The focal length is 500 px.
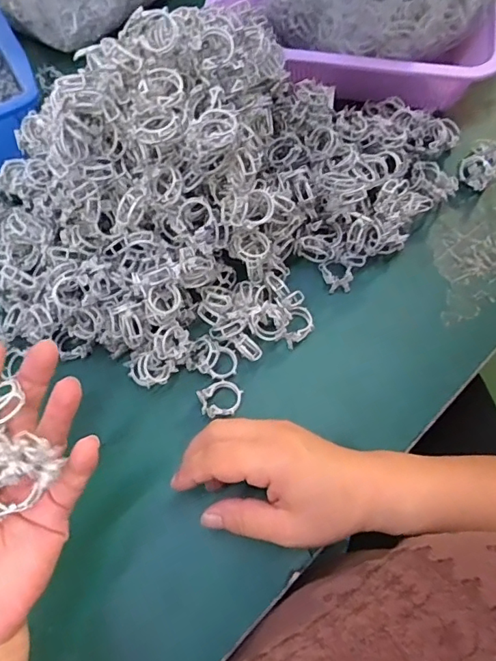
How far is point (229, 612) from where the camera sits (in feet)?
1.113

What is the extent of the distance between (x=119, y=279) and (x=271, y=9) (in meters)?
0.298

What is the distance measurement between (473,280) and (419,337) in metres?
0.068

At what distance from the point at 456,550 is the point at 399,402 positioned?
0.129 metres

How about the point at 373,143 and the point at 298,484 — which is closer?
the point at 298,484

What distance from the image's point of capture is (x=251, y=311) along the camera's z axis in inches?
14.66

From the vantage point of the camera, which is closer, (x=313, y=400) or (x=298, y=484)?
(x=298, y=484)

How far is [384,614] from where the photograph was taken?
0.248m

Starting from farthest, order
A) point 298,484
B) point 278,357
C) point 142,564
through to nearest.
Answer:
point 278,357
point 142,564
point 298,484

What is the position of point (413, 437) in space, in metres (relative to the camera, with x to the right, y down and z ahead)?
(0.121, 0.076, 0.369)

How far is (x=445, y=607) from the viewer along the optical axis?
237 mm

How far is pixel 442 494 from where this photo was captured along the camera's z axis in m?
0.320

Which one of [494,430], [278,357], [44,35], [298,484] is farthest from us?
[494,430]

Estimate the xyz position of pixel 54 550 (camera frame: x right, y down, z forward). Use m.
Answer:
(-0.102, 0.115, 0.279)

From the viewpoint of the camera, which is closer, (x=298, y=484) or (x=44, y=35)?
(x=298, y=484)

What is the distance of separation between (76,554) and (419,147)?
1.347 feet

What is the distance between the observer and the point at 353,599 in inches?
10.71

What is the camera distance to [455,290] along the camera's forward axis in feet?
1.324

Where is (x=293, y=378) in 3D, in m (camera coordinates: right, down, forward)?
(0.035, 0.035, 0.389)

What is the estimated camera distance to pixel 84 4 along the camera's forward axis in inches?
18.40

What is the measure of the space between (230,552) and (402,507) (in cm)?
11.9

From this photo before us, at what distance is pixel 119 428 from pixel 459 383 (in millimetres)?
256

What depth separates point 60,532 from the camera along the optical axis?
281 millimetres
